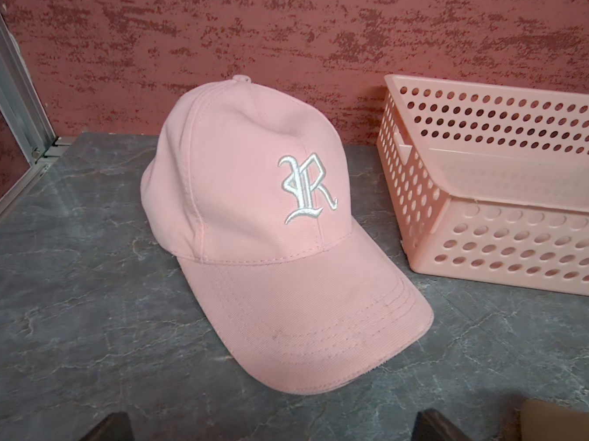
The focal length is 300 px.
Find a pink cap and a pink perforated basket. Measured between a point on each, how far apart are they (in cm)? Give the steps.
Pink cap: at (315, 309), depth ≈ 18.7 cm
Pink perforated basket: at (542, 187), depth ≈ 35.7 cm
Difference across the image ≈ 32.0 cm
Depth difference = 35.7 − 18.7 = 17.0 cm
Distance = √(difference across the image² + depth difference²) = √(32.0² + 17.0²) = 36.2 cm
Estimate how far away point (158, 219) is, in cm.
23.2
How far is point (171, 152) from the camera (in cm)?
20.9
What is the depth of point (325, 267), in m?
0.20
